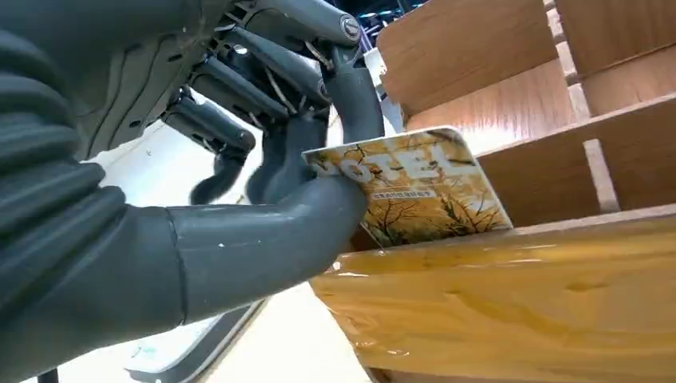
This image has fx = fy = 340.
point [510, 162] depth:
0.110 m
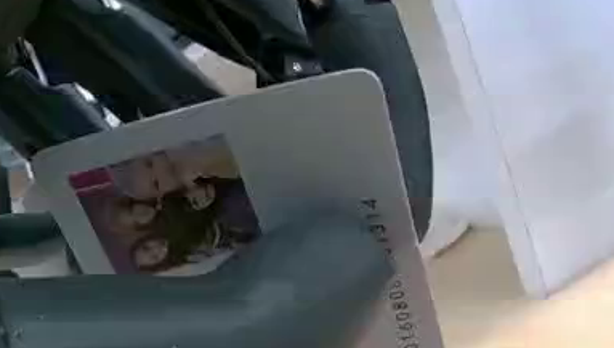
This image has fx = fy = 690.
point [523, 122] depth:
0.381 m
